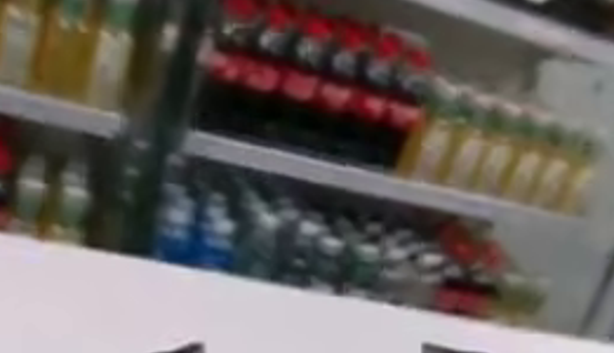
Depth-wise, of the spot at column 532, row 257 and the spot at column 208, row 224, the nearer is the spot at column 208, row 224.
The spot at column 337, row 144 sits 1.44 m from the camera.
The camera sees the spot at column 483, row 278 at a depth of 1.60 m.
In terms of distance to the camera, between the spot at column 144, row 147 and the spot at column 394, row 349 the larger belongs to the spot at column 144, row 147.
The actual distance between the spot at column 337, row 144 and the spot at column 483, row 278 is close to 0.43 m.
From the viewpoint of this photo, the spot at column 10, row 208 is 1.26 m away.
